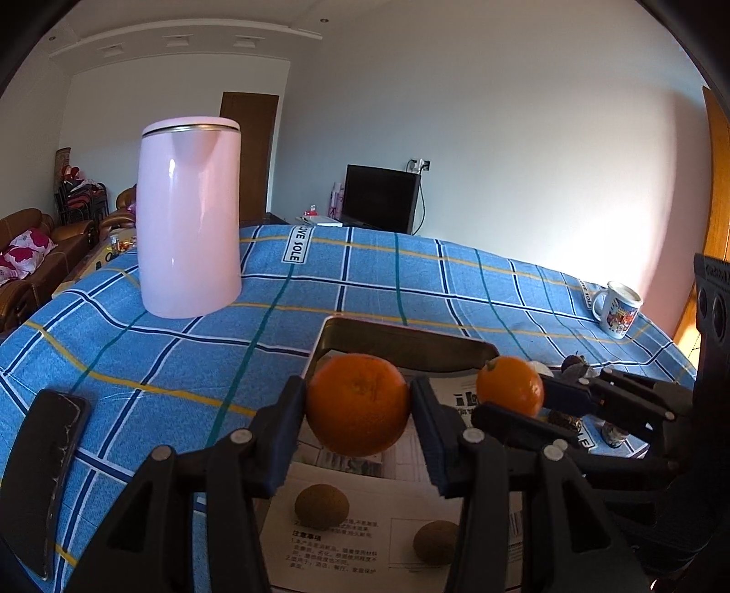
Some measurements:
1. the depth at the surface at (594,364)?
The surface at (594,364) sits about 29.2 cm away.
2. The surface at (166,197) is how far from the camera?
The depth is 20.7 cm.
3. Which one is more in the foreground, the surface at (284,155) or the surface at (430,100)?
The surface at (430,100) sits closer.
